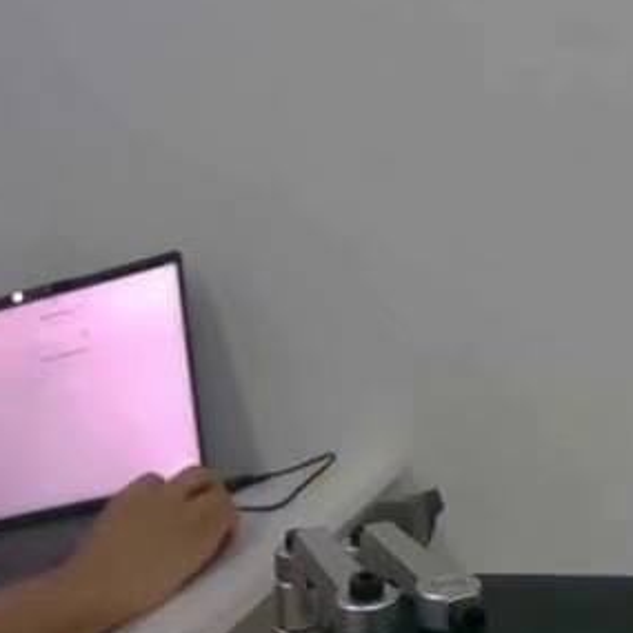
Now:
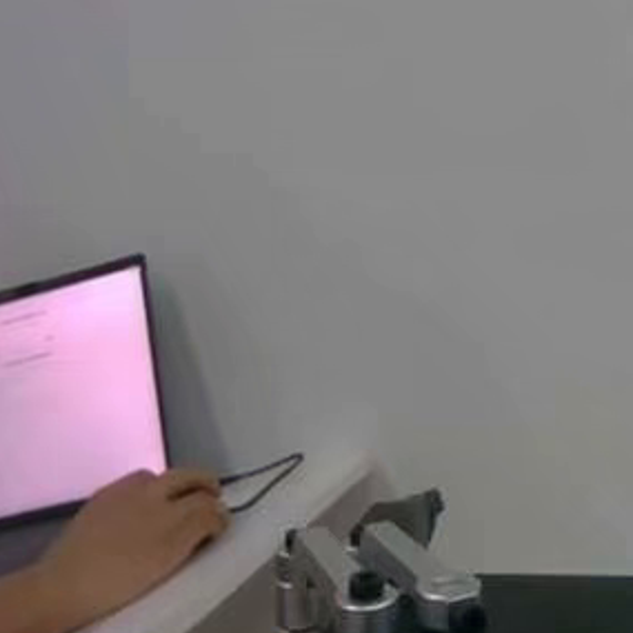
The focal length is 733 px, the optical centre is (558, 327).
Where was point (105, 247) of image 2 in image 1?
[141, 244]
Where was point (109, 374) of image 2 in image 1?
[145, 370]
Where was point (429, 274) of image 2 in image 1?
[464, 274]
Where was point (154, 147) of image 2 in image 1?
[191, 145]
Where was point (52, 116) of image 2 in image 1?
[91, 113]
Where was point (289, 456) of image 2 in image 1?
[322, 455]
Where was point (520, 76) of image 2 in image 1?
[559, 75]
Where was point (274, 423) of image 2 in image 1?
[306, 421]
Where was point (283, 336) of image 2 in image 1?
[316, 334]
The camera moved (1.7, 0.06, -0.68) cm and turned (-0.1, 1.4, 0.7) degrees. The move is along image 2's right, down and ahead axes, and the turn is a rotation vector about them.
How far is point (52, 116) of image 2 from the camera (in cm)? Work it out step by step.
In image 1: (91, 113)
Lens distortion: too large to triangulate
Depth ≈ 74.0 cm
